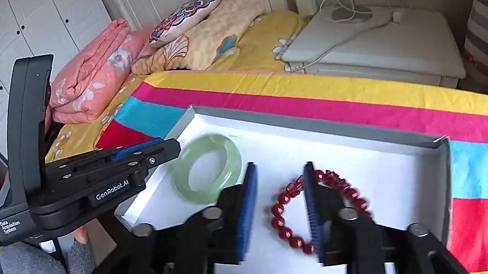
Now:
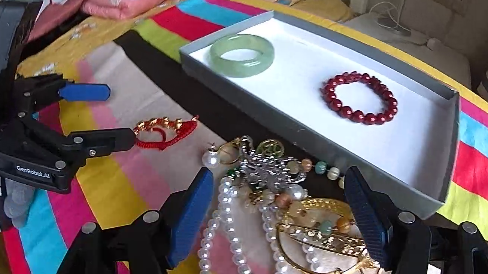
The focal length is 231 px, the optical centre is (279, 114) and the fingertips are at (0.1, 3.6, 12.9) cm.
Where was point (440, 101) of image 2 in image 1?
[426, 152]
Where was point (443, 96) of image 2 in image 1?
[428, 146]
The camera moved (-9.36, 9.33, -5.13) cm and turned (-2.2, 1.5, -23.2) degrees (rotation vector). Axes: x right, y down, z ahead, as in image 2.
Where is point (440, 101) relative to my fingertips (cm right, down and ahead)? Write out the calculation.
Same point in image 1: (426, 152)
Lens distortion: too large to triangulate
Estimated depth ~ 23.0 cm
Right of the camera ~ 19.6 cm
Down from the camera ~ -1.6 cm
Offset = (right, down, depth) - fingertips = (19.6, -1.6, 23.0) - (0.1, 3.6, 12.9) = (19.5, -5.2, 10.1) cm
Is that point where the fingertips would close? no
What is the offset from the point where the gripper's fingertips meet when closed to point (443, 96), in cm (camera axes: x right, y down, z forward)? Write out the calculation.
Same point in image 1: (428, 146)
Lens distortion: too large to triangulate
Estimated depth ~ 22.8 cm
Right of the camera ~ 19.9 cm
Down from the camera ~ -2.2 cm
Offset = (right, down, depth) - fingertips = (19.9, -2.2, 22.8) - (0.1, 3.6, 12.9) = (19.8, -5.8, 9.9) cm
Is that point where the fingertips would close? no
